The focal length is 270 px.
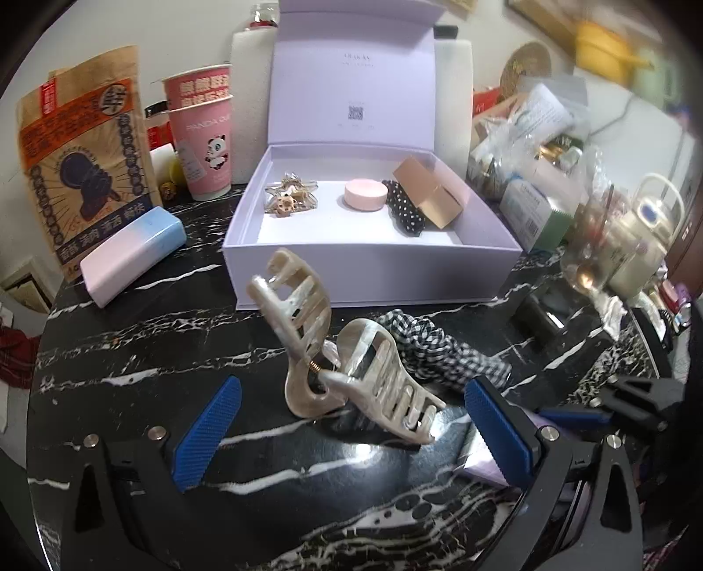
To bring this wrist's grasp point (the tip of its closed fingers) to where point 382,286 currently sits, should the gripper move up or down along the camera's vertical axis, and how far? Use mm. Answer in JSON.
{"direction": "up", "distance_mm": 43}

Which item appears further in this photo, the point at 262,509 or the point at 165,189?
the point at 165,189

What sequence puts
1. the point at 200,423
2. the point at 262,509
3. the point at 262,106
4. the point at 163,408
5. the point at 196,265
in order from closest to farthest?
the point at 200,423, the point at 262,509, the point at 163,408, the point at 196,265, the point at 262,106

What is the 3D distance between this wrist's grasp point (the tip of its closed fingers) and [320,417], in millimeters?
44

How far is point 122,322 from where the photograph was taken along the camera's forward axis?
17.3 centimetres

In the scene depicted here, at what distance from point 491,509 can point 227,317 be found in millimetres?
227

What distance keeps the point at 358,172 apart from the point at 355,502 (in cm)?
36.2

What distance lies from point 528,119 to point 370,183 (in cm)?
38.6

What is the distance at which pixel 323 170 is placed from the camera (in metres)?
0.334

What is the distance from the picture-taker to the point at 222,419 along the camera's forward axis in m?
0.087

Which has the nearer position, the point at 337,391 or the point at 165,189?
the point at 337,391

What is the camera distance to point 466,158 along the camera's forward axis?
13.26 inches

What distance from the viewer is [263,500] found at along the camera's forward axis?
0.110 metres

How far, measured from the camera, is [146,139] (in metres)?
0.191

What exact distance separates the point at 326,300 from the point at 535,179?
0.359 m

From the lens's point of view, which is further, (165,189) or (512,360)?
(165,189)

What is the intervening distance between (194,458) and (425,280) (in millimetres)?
179

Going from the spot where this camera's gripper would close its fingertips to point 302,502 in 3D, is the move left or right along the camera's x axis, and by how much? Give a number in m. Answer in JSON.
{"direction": "left", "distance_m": 0.026}

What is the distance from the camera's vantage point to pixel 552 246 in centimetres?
27.2

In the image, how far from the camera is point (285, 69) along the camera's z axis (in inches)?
9.90

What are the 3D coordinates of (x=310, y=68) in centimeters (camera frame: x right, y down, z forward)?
(-5.2, -30.0, 25.6)

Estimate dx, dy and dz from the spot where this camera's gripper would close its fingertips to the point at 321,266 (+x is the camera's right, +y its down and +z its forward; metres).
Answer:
(-0.019, -0.055, 0.044)

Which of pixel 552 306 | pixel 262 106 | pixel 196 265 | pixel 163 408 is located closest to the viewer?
pixel 163 408

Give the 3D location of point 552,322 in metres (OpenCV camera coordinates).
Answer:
(0.167, 0.021, 0.177)

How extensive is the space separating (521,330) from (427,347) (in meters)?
0.120

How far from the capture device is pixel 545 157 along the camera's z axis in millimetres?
336

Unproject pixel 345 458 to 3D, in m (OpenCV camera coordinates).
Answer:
(-0.003, 0.091, 0.133)
